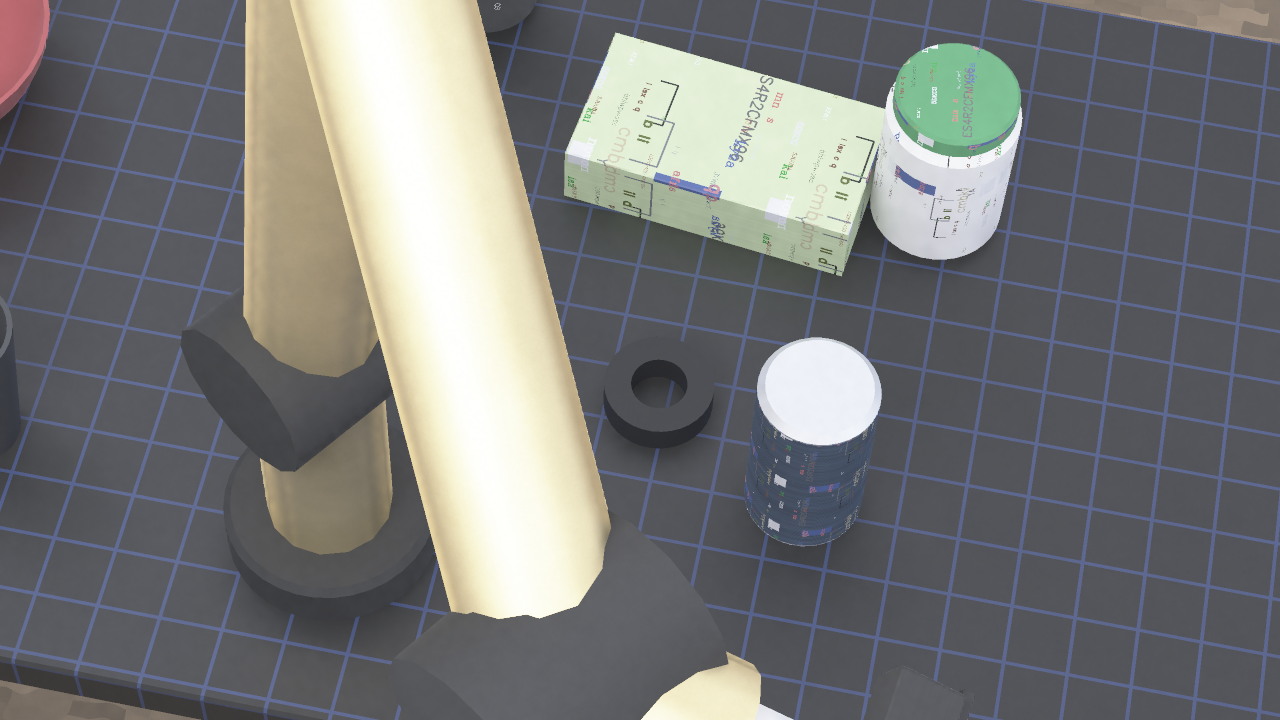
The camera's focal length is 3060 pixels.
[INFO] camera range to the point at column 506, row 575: 4 feet
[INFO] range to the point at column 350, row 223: 4 feet
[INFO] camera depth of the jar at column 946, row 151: 6 feet
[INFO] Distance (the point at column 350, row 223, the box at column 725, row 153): 2 feet
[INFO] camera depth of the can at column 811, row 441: 5 feet
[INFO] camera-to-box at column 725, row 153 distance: 6 feet
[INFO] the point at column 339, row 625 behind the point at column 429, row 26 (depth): 2 feet
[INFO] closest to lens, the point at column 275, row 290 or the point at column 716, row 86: the point at column 275, row 290
